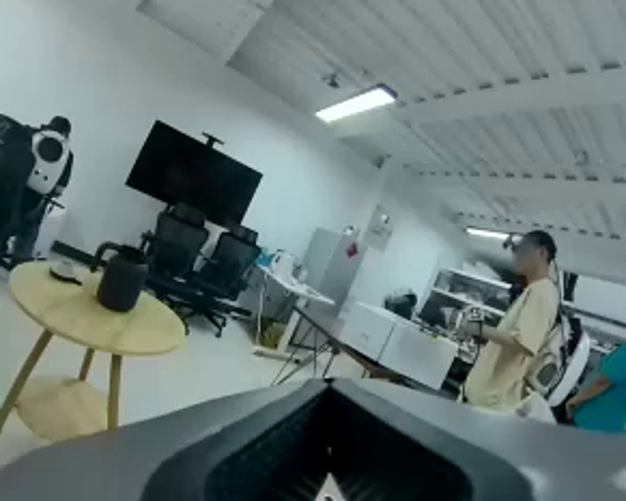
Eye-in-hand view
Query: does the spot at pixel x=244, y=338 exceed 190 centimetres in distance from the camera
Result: yes
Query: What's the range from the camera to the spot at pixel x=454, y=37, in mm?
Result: 1922 millimetres
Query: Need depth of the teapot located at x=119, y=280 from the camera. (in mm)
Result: 960 millimetres
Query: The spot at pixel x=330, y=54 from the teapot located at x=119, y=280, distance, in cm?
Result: 276.6 centimetres
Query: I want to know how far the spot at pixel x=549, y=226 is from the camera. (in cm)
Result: 424.7 centimetres
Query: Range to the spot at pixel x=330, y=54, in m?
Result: 2.764 metres
